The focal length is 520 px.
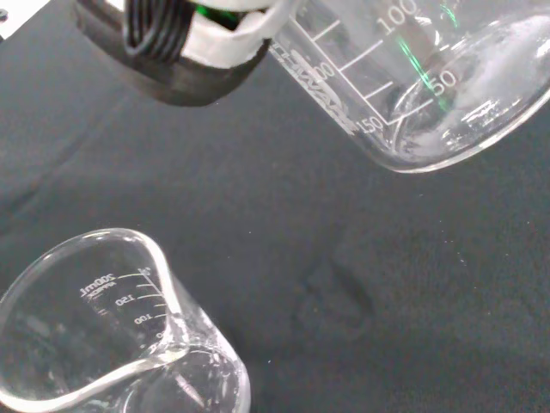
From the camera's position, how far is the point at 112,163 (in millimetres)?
399

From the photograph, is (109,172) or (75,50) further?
(75,50)

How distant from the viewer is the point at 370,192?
30.8cm

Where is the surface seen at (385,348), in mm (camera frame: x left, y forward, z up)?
(-50, 246, -66)

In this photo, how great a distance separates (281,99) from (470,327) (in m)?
0.22

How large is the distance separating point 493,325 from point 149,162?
10.13 inches

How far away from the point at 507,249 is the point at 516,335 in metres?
0.04

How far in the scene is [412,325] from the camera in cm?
24.9

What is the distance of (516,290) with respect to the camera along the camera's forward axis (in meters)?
0.25

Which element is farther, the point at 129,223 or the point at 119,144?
the point at 119,144

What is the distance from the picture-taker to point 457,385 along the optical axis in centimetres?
22.6

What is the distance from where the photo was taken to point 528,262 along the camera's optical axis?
0.25m

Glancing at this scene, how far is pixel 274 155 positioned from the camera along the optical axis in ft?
1.16

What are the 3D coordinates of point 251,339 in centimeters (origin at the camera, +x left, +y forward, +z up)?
(1.3, 26.9, -6.8)

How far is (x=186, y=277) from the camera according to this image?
30.7cm

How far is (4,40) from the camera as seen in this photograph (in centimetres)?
60.5

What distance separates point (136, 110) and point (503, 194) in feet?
0.96

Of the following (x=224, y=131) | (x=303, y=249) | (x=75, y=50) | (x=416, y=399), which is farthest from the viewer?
(x=75, y=50)

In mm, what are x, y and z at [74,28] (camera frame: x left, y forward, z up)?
(219, 572, 193)

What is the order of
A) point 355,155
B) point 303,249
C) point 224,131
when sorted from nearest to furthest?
point 303,249, point 355,155, point 224,131

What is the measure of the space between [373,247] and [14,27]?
0.55 metres

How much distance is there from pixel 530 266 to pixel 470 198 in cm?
5.0

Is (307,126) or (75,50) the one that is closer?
(307,126)
